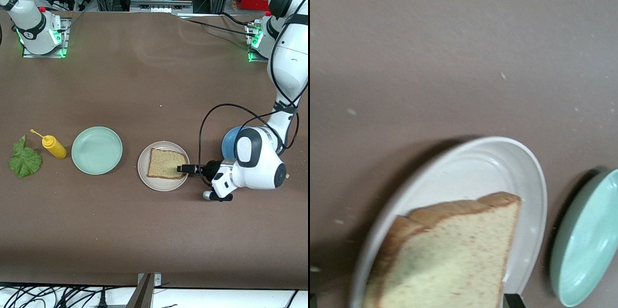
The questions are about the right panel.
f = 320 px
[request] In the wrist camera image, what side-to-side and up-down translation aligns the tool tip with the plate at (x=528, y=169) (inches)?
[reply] You'd go 3.6 inches to the right and 2.4 inches up.
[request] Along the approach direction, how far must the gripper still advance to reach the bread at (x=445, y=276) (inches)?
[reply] Approx. 2.4 inches.
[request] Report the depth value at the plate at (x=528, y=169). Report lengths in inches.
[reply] About 10.7 inches from the camera.
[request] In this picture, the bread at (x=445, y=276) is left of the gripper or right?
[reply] That's right.
